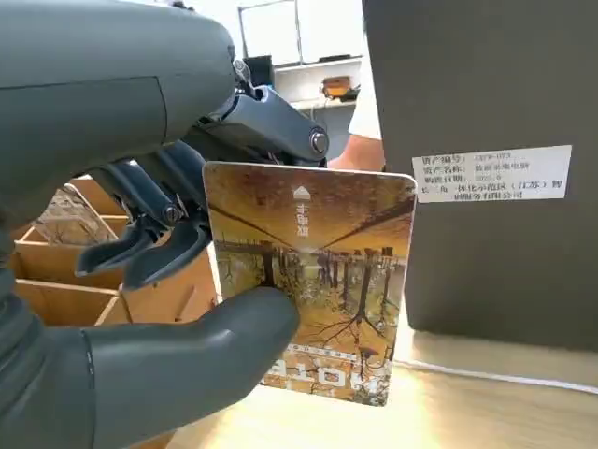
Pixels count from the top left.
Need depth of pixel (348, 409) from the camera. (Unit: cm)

I'd say 23.7 centimeters.

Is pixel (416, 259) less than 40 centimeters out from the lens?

Yes

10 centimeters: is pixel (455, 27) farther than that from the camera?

Yes

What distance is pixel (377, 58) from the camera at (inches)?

Approximately 6.5 inches.

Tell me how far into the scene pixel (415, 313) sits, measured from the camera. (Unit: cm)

I'd say 27.3 centimeters.

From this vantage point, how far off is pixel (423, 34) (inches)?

Estimated at 6.0 inches.

